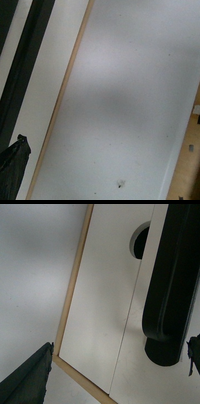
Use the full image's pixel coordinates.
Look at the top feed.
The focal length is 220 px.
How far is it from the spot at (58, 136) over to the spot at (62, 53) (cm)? 10.2
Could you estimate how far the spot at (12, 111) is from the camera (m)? 0.121
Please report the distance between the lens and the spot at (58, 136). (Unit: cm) 27.5
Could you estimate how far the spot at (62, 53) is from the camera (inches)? 9.7
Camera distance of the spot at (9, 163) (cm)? 8.2
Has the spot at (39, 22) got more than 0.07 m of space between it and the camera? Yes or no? yes
